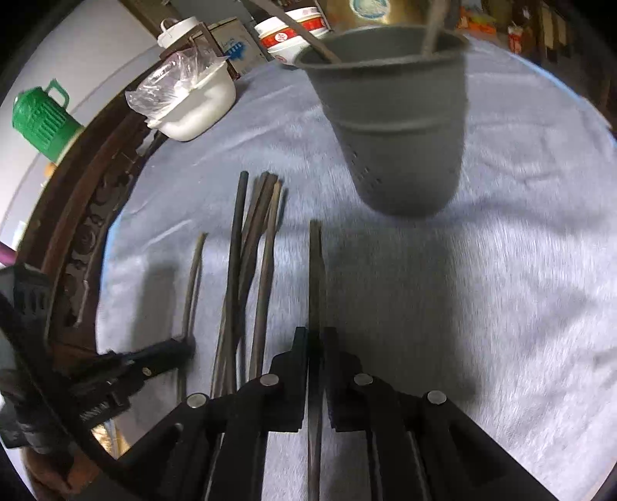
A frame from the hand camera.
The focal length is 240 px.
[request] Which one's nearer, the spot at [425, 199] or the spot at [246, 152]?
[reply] spot at [425, 199]
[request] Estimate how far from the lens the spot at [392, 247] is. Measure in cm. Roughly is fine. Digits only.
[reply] 13
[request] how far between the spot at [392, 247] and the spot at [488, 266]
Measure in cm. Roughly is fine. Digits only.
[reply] 6
